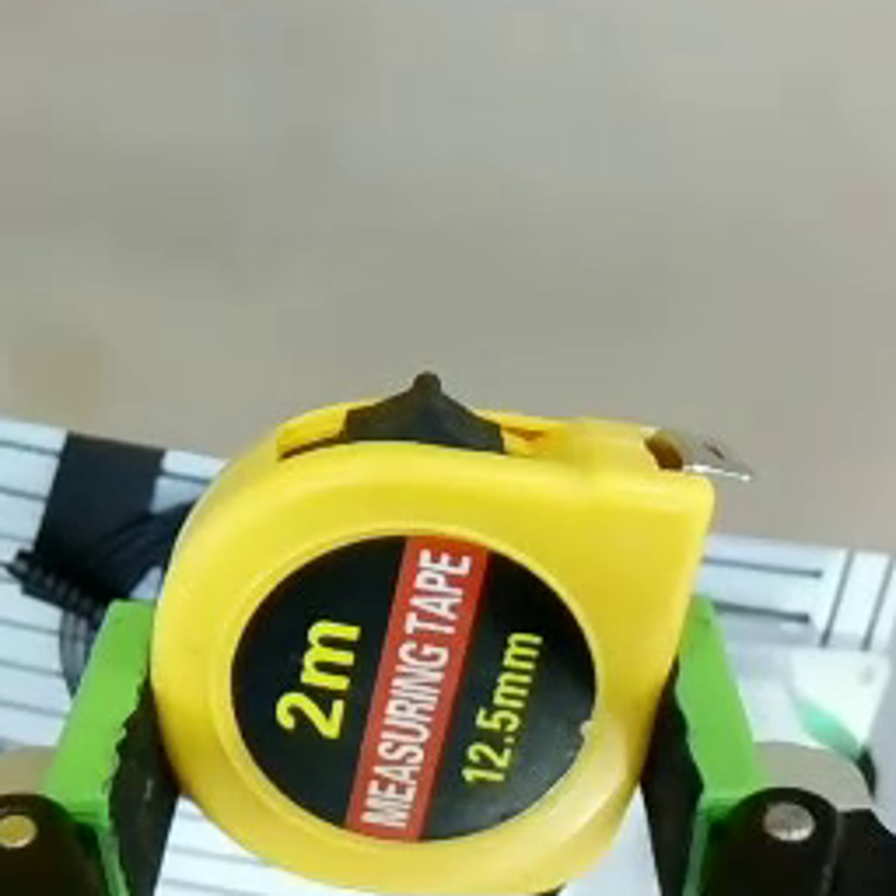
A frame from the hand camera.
A gripper closing on the tape measure @ (418, 656) needs an opening of about 51 millimeters.
